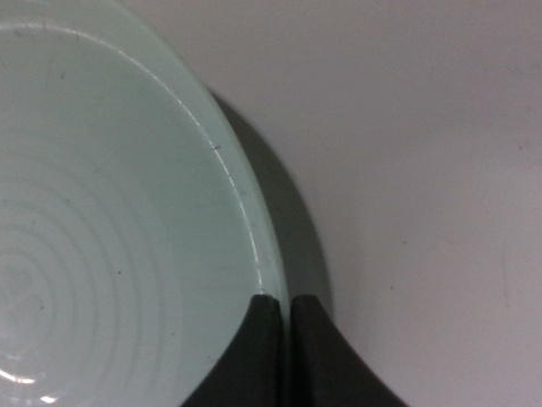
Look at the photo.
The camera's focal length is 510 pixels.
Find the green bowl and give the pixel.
[52, 215]

